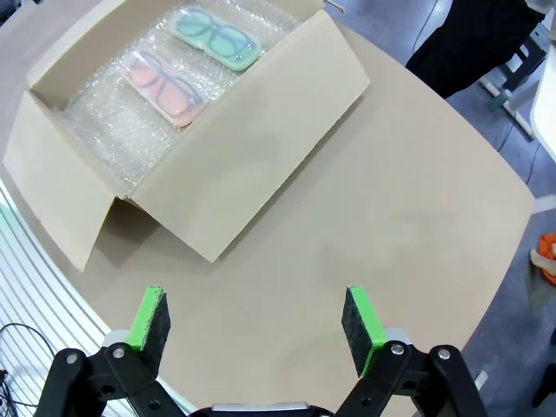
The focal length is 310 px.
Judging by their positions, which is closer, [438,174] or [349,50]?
[349,50]

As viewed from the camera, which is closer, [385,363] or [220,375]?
[385,363]

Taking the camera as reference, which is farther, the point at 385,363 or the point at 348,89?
the point at 348,89

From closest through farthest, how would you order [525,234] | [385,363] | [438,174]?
[385,363] → [438,174] → [525,234]

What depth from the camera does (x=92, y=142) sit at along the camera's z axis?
0.40m

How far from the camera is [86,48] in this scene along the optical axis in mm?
358

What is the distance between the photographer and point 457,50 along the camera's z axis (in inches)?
32.89

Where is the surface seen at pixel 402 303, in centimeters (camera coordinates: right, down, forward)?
(16.9, 12.0, 39.2)

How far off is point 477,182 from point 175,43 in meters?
0.53

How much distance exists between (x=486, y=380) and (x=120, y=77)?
6.185 ft

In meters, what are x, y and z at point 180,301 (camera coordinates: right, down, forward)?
(-0.125, 0.110, 0.379)

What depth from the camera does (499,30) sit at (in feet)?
2.11

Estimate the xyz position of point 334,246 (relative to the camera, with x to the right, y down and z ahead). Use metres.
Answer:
(0.072, 0.041, 0.400)

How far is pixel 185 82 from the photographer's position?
16.48 inches

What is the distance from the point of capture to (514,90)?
1.48 m

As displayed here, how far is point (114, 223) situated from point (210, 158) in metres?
0.18

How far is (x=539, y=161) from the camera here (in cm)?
144.8

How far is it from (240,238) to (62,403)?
335mm

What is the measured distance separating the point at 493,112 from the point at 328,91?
169.8 centimetres

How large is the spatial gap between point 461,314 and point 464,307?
1.1 centimetres

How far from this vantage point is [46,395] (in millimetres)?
62

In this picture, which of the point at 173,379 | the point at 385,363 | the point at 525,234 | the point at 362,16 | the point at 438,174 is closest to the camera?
the point at 385,363

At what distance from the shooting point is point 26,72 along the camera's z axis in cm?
43.3
